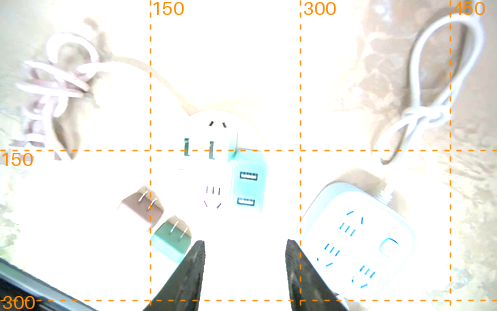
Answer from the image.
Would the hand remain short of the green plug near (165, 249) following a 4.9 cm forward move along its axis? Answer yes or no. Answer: Yes.
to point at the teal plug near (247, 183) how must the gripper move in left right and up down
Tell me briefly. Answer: Approximately 0.2 cm right and 1.5 cm up.
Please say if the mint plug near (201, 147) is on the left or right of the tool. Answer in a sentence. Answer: It's left for the mint plug near (201, 147).
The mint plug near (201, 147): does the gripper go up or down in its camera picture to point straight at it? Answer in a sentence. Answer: It has to go up to point at the mint plug near (201, 147).
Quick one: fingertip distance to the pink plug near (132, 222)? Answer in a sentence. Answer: The gap is 15.3 cm.
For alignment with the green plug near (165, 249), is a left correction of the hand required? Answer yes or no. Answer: Yes.
